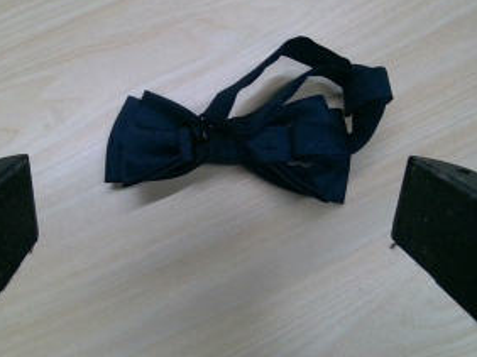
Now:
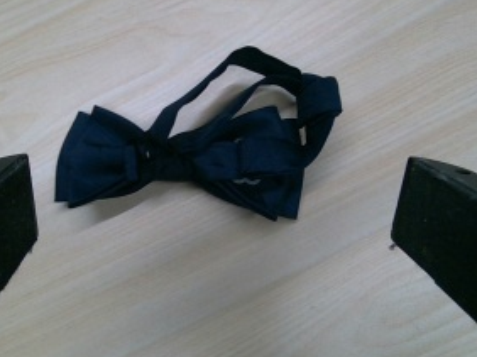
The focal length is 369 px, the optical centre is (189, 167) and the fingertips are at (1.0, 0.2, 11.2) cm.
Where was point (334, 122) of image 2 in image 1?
[385, 109]
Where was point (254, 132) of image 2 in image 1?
[305, 118]
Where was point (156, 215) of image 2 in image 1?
[205, 197]
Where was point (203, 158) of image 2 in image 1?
[256, 141]
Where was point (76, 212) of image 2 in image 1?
[125, 193]
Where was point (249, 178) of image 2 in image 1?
[302, 161]
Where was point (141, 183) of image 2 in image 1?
[192, 165]
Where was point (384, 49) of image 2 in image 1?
[424, 46]
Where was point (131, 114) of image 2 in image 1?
[180, 100]
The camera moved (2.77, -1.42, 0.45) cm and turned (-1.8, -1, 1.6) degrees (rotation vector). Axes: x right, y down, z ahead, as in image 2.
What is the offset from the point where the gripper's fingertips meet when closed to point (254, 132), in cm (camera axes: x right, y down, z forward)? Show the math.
Match in image 1: (305, 118)
Lens distortion: small
With the camera's turn undone = (305, 118) rotated by (1.8, 1, -1.6) degrees = (311, 102)
Parallax in x = 311 − 254 = 57 px
Pixels from centre = 311 − 189 = 122 px
Depth = (focal length × move right − pixels from centre × move ahead) ÷ parallax = (369 × 2.77 − 122 × 0.45) ÷ 57 = (1022.13 − 54.9) ÷ 57 = 967.23 ÷ 57 = 17.0 cm
Right of the camera = (x − centre x) × depth ÷ focal length = (254 − 189) × 17.0 ÷ 369 = 3.0 cm
Down from the camera = (y − centre y) × depth ÷ focal length = (132 − 167) × 17.0 ÷ 369 = -1.6 cm
From the fingertips = (right, down, depth) − fingertips = (3.0, -1.6, 17.0) − (1.0, 0.2, 11.2) = (2.0, -1.8, 5.8) cm
Is that point where the fingertips would close? no
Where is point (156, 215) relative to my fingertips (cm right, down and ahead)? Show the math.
Match in image 1: (205, 197)
Lens distortion: small
With the camera's turn undone = (205, 197) rotated by (1.8, 1, -1.6) degrees = (212, 185)
Parallax in x = 212 − 156 = 56 px
Pixels from centre = 212 − 189 = 23 px
Depth = (focal length × move right − pixels from centre × move ahead) ÷ parallax = (369 × 2.77 − 23 × 0.45) ÷ 56 = (1022.13 − 10.35) ÷ 56 = 1011.78 ÷ 56 = 18.1 cm
Right of the camera = (x − centre x) × depth ÷ focal length = (156 − 189) × 18.1 ÷ 369 = -1.6 cm
Down from the camera = (y − centre y) × depth ÷ focal length = (215 − 167) × 18.1 ÷ 369 = 2.4 cm
From the fingertips = (right, down, depth) − fingertips = (-1.6, 2.4, 18.1) − (1.0, 0.2, 11.2) = (-2.6, 2.2, 6.9) cm
Is that point where the fingertips would close? no
